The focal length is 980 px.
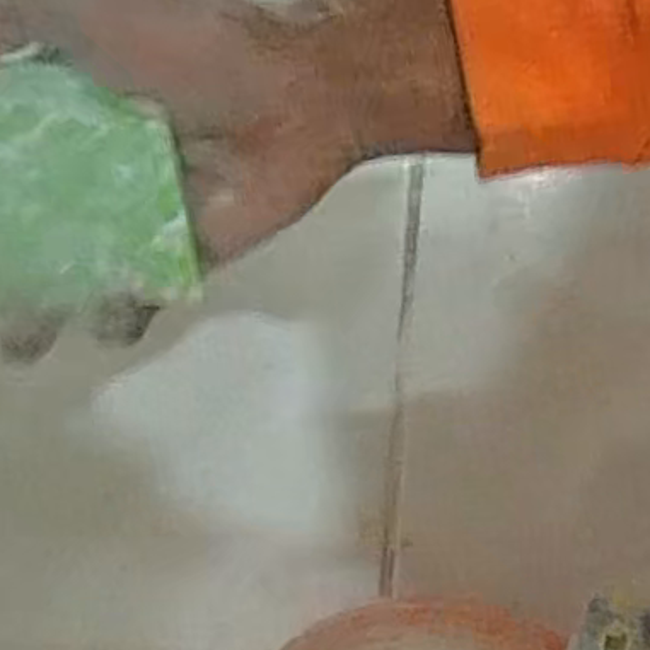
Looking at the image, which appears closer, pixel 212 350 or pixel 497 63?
pixel 497 63

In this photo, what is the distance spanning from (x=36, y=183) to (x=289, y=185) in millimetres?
84

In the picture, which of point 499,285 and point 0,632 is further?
point 499,285

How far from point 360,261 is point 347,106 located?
19.8 cm

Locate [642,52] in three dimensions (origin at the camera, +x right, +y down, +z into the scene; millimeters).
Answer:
(99, -85, 320)

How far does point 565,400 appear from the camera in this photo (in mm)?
508

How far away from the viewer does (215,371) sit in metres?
0.495

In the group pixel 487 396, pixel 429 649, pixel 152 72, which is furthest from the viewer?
pixel 487 396

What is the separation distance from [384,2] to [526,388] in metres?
0.244

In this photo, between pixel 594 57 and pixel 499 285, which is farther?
pixel 499 285

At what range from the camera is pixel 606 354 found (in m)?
0.510

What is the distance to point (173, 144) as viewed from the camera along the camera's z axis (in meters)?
0.328

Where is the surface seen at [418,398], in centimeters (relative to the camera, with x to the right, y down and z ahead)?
(4.8, 3.8, 50.6)

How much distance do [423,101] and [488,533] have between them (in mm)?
243

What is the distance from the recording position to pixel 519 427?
50.5 cm

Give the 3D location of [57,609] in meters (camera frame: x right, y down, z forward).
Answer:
(-0.131, 0.139, 0.468)

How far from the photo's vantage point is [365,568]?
477 millimetres

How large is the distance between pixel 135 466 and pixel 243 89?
0.230 meters

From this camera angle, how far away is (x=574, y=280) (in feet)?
1.713

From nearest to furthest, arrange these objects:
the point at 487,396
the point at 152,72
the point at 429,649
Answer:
the point at 152,72 → the point at 429,649 → the point at 487,396

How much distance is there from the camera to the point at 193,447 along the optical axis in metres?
0.489

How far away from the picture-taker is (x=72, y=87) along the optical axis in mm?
325
